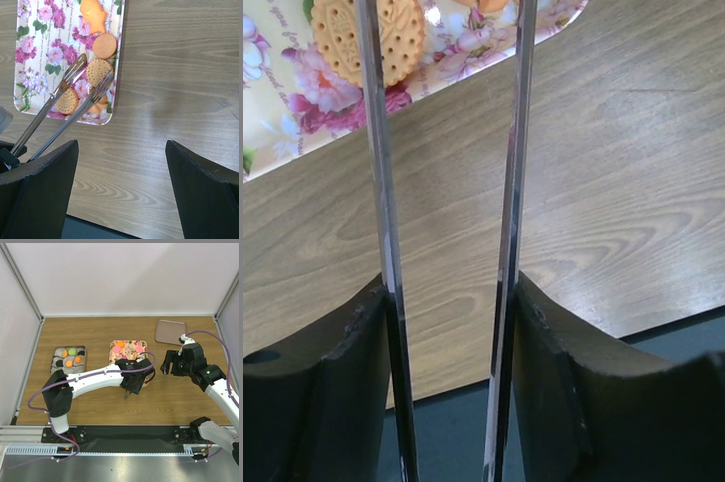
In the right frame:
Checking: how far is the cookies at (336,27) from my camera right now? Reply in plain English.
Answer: Judging by eye, the cookies at (336,27) are 0.173 m from the camera.
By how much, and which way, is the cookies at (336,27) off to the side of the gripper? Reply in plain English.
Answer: The left-right offset of the cookies at (336,27) with respect to the end effector is 0.047 m to the left.
